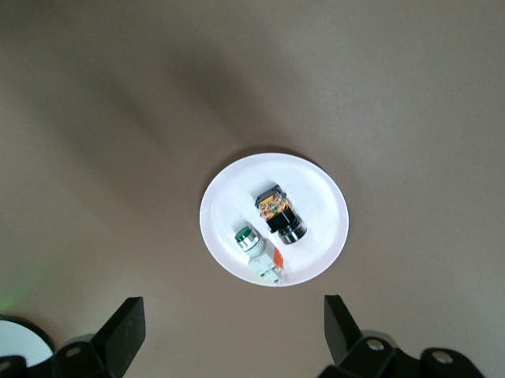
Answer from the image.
Query: Quick sanity check: is the white plate at column 226, row 209 closer than 530 mm to the end effector tips? Return JSON.
Result: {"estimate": true}
